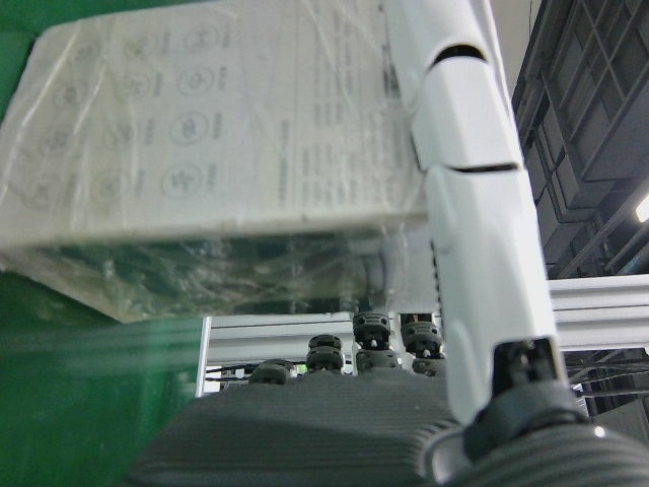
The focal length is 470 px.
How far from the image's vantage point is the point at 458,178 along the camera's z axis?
84mm

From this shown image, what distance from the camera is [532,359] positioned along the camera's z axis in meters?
0.075

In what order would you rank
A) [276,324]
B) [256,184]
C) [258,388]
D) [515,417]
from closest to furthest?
[515,417]
[258,388]
[256,184]
[276,324]

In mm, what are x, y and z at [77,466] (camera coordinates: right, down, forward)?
(-95, 84, 179)

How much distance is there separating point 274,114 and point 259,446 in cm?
9.6

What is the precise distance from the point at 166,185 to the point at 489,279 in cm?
10.4

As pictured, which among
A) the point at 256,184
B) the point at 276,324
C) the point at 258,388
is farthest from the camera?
the point at 276,324

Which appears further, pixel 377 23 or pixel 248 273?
pixel 248 273

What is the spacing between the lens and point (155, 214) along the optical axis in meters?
0.142

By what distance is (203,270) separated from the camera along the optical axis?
6.35 inches

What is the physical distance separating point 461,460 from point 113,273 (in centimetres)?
13.1

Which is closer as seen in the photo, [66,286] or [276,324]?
[66,286]

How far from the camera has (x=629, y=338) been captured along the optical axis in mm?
413

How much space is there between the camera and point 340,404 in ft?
0.323

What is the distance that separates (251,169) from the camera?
0.140 m

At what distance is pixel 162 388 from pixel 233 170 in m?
0.156

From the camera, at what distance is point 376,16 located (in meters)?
0.143

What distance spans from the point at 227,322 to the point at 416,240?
1.153 feet

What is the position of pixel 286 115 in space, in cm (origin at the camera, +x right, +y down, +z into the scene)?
(-1.2, -4.0, 14.2)

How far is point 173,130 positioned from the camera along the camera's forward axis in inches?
5.88

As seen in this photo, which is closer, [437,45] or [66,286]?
[437,45]

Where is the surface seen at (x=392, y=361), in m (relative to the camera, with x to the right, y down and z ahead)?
(0.025, 0.043, 0.178)

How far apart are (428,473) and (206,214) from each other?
0.092 meters
